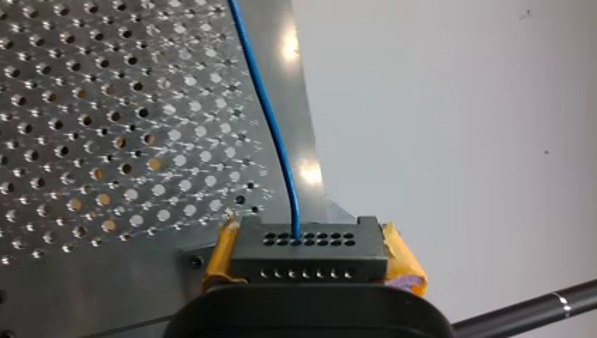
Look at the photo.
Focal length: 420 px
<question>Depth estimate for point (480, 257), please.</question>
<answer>roughly 0.448 meters</answer>
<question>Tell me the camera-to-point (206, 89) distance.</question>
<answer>roughly 0.335 meters</answer>
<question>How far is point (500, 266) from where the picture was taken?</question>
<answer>roughly 0.455 meters</answer>
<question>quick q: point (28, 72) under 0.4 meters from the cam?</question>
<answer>yes</answer>
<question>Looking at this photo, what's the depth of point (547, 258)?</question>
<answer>roughly 0.470 meters</answer>
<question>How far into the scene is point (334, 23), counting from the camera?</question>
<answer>roughly 0.395 meters</answer>
